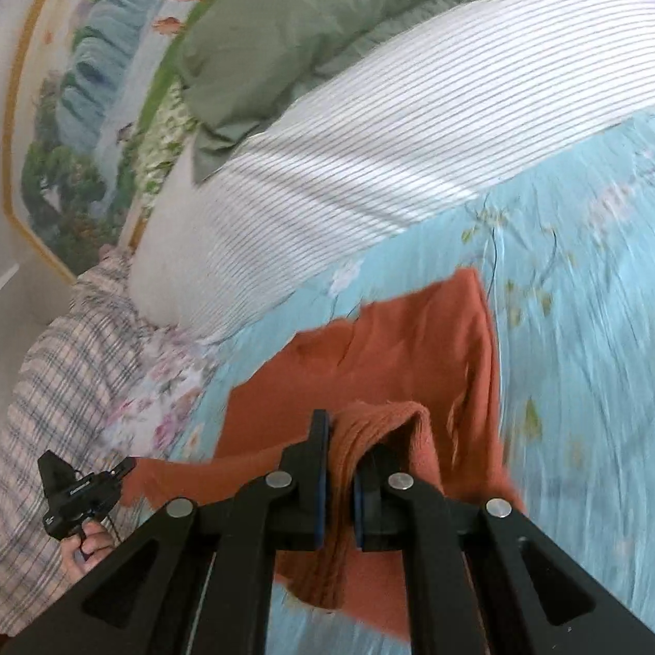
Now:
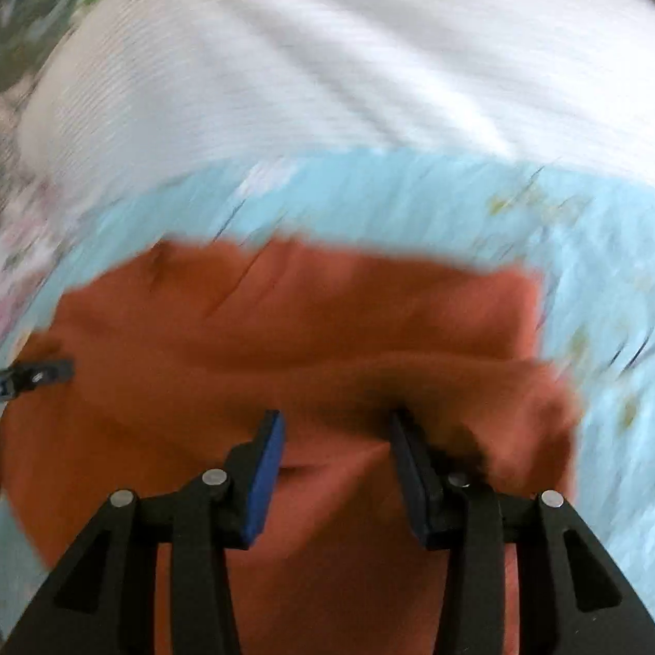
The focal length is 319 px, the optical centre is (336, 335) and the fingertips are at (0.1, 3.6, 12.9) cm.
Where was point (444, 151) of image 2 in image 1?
[434, 215]
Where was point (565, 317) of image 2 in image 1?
[501, 276]
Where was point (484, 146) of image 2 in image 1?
[454, 200]
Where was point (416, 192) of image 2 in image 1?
[426, 248]
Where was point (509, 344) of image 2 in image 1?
[463, 309]
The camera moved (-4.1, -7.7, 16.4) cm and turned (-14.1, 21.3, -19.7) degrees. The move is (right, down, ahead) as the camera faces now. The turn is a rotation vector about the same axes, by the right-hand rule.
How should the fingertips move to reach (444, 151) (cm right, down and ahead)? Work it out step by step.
Same point in image 1: (434, 215)
Lens distortion: noticeable, but triangulation still works here
With the camera's turn undone = (434, 215) rotated by (14.1, -21.3, 19.7) degrees = (368, 151)
Shift in x = 368 − 444 = -76 px
Pixels from centre = 368 − 336 = 32 px
Depth = (focal length × move right − pixels from centre × move ahead) ÷ shift = (319 × (-4.1) − 32 × 16.4) ÷ (-76) = (-1307.9 − 524.8) ÷ (-76) = -1832.7 ÷ (-76) = 24.1 cm
Right of the camera ≈ 9.8 cm
Down from the camera ≈ -16.6 cm
From the fingertips = (right, down, depth) − fingertips = (9.8, -16.6, 24.1) − (0.1, 3.6, 12.9) = (9.7, -20.2, 11.2) cm
Would the fingertips close on that exact spot? no
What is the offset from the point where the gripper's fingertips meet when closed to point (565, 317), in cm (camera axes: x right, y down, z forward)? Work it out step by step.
Same point in image 1: (501, 276)
Lens distortion: too large to triangulate
Depth ≈ 13.3 cm
Right of the camera ≈ 11.8 cm
Down from the camera ≈ -0.9 cm
From the fingertips = (right, down, depth) − fingertips = (11.8, -0.9, 13.3) − (0.1, 3.6, 12.9) = (11.7, -4.5, 0.4) cm
Would the fingertips close on that exact spot? no
